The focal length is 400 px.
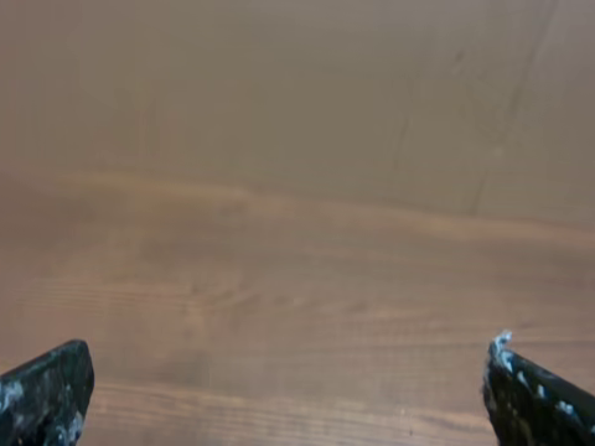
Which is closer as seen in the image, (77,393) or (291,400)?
(77,393)

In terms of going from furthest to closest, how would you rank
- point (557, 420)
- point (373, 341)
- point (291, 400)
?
point (373, 341) > point (291, 400) > point (557, 420)

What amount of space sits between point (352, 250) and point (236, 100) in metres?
0.271

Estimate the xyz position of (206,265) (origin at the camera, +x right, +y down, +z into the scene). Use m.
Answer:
(-0.103, 0.048, 0.455)

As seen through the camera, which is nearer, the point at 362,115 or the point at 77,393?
the point at 77,393

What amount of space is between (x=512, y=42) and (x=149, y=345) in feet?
1.889

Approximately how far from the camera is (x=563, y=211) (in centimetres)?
66.0

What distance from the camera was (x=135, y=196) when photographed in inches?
22.61

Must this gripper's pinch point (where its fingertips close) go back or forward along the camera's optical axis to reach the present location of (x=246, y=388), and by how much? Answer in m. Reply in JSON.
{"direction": "forward", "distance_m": 0.229}

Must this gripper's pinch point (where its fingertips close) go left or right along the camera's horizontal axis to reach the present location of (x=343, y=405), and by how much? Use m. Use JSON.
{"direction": "right", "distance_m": 0.039}

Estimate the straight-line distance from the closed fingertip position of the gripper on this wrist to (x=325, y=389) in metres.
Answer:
0.260

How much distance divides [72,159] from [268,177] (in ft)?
1.010

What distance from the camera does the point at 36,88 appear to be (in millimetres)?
574

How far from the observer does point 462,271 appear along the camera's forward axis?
507mm

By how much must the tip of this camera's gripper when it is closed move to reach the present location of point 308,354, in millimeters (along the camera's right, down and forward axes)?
(11, 85, 267)

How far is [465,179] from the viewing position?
2.077 ft

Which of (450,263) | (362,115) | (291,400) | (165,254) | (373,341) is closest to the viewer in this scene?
(291,400)

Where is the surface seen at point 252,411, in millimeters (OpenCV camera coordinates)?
(-35, 145, 307)

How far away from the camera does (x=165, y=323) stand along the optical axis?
0.373m

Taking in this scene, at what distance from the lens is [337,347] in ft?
1.225

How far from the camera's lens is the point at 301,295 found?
43.2 cm

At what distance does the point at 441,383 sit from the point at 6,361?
0.363 metres

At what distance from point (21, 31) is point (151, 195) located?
10.87 inches

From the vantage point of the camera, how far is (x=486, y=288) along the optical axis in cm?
48.4

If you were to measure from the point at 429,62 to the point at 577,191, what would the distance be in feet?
1.079

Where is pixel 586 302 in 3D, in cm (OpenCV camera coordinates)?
(34.8, 9.6, 48.2)

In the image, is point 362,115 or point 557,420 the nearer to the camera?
point 557,420
